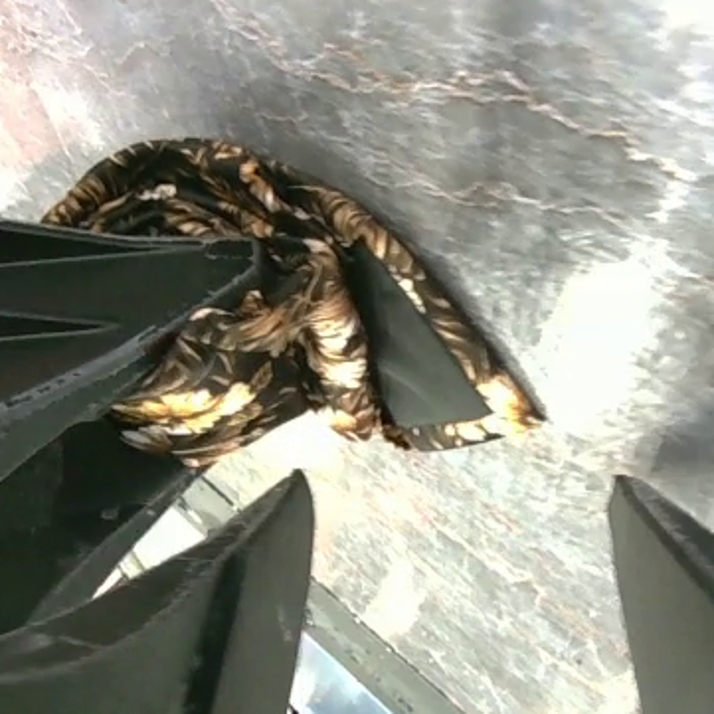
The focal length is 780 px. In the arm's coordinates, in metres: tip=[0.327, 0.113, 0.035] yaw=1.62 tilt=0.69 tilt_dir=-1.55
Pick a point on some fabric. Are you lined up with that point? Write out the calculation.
Fabric: pixel (271, 358)
Where the gripper would land, going straight down: (546, 411)
Gap right in the image: about -0.057 m
Gap up in the image: about 0.001 m
Image right, in the arm's axes = (cos(yaw), sin(yaw)) = (cos(1.62), sin(1.62)) = (-0.049, 0.999)
Image up, in the arm's axes = (-sin(yaw), cos(yaw)) = (-0.999, -0.049)
Move = gap right * image right + gap up * image up = -0.057 * (-0.049, 0.999) + 0.001 * (-0.999, -0.049) = (0.002, -0.057) m
Goal = tip + move = (0.327, 0.113) + (0.002, -0.057) = (0.329, 0.056) m
Distance to move = sqrt(0.002^2 + (-0.057)^2) = 0.057 m
Lined up (within 0.02 m)? 0.057 >= 0.02, so no
